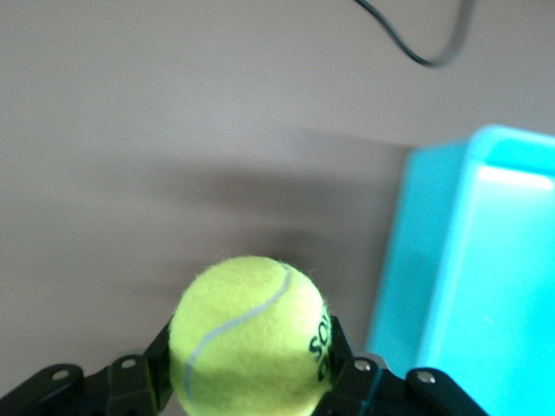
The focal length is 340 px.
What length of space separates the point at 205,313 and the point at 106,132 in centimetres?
21.7

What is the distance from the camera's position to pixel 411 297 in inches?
10.24

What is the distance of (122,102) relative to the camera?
0.27 m

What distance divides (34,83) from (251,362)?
10.95 inches

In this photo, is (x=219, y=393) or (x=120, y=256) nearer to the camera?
(x=219, y=393)

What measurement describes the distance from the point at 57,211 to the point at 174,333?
8.55 inches

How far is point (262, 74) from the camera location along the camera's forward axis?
27.3cm

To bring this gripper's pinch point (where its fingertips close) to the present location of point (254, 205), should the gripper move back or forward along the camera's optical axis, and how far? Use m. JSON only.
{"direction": "forward", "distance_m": 0.124}

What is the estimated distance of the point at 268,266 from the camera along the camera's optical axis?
0.13 metres

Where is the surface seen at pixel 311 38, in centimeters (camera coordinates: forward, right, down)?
(27.2, 2.6, -13.9)

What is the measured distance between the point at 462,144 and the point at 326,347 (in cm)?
17.6

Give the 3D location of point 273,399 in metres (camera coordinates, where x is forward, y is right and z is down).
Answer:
(0.105, -0.002, 0.060)

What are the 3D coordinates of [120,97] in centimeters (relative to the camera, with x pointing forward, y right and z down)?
(26.5, -12.6, -8.9)

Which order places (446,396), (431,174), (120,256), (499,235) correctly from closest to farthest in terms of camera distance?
(446,396) → (431,174) → (120,256) → (499,235)

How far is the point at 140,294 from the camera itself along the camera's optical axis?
11.42 inches

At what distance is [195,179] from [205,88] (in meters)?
0.07

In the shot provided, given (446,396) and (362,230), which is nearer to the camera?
(446,396)

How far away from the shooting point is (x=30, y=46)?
253mm

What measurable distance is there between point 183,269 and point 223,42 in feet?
0.63

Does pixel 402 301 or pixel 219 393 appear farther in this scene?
pixel 402 301

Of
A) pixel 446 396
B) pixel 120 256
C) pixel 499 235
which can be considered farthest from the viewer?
pixel 499 235

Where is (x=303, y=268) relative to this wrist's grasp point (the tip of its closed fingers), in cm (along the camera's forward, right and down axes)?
(13.7, 3.3, -0.7)

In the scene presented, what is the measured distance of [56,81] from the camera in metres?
0.26

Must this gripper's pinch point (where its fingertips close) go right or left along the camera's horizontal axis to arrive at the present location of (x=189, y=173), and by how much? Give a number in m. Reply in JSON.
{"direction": "left", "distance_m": 0.064}

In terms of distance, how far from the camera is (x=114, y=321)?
0.29 metres

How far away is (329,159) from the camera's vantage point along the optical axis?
0.29 metres

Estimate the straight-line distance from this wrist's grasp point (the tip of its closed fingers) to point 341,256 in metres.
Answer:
0.15
